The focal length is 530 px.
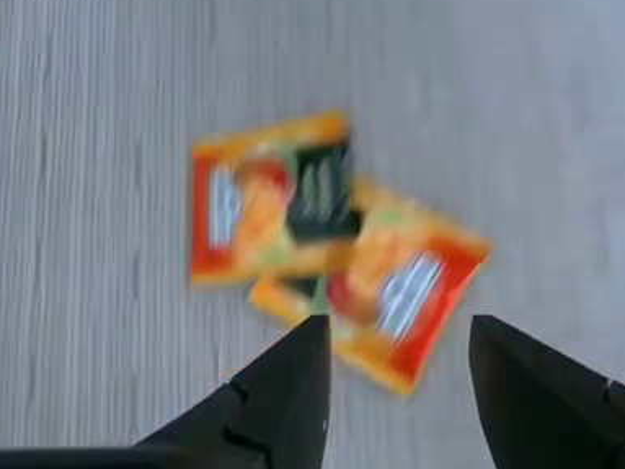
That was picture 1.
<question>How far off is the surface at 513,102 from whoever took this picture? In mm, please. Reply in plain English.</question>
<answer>By my estimate, the surface at 513,102 is 203mm from the camera.</answer>
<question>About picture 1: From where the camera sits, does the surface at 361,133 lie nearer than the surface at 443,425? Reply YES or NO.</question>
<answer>NO</answer>
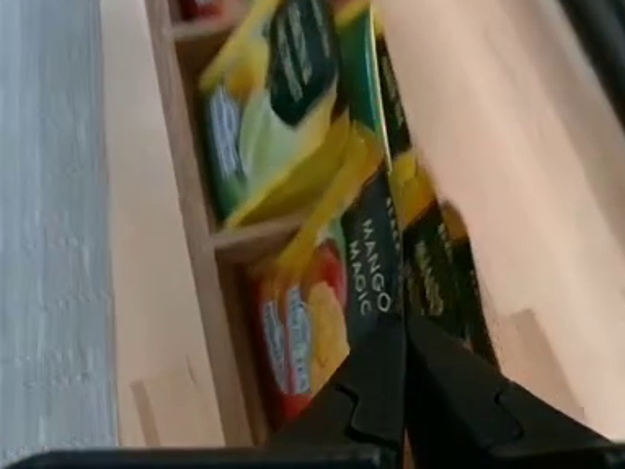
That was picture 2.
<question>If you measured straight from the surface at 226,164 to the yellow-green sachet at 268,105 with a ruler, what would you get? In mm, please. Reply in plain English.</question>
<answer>The yellow-green sachet at 268,105 lies at a distance from the surface at 226,164 of about 26mm.</answer>
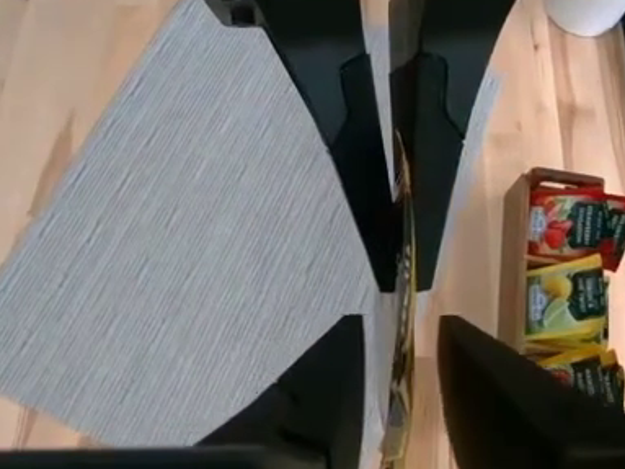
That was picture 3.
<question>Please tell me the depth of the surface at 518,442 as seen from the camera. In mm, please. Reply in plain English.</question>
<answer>The camera sees the surface at 518,442 at a depth of 64mm.</answer>
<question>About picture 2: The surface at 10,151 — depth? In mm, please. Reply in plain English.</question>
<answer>The distance from the camera to the surface at 10,151 comes out to 236mm.</answer>
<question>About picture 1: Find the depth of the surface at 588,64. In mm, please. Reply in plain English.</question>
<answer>The surface at 588,64 has a depth from the camera of 196mm.</answer>
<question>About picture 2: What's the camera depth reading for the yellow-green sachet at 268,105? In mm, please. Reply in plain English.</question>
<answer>Along the camera's viewing axis, the yellow-green sachet at 268,105 is 167mm out.</answer>
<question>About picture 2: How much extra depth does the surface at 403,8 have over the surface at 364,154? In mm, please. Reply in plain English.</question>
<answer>Depth-wise, the surface at 403,8 exceeds the surface at 364,154 by 88mm.</answer>
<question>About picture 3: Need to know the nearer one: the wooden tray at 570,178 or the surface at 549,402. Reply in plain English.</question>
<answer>Of the wooden tray at 570,178 and the surface at 549,402, the camera is closer to the surface at 549,402.</answer>
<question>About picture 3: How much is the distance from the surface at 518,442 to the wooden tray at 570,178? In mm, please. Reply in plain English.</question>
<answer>A straight line from the surface at 518,442 to the wooden tray at 570,178 would be 456mm long.</answer>
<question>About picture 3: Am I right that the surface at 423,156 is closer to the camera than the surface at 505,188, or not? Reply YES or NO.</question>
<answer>YES</answer>
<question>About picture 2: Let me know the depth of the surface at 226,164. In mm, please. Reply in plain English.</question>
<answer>The camera depth at the surface at 226,164 is 181mm.</answer>
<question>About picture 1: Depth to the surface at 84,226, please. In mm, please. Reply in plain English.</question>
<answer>Along the camera's viewing axis, the surface at 84,226 is 263mm out.</answer>
